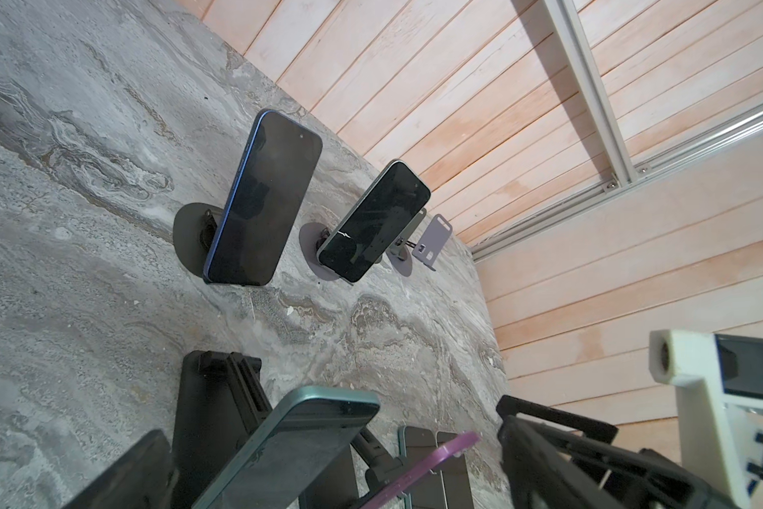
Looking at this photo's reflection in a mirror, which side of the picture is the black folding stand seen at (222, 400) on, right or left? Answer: right
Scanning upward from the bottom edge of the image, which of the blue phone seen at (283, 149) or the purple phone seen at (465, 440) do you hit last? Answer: the blue phone
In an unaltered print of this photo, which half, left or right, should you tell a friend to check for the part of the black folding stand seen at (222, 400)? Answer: left
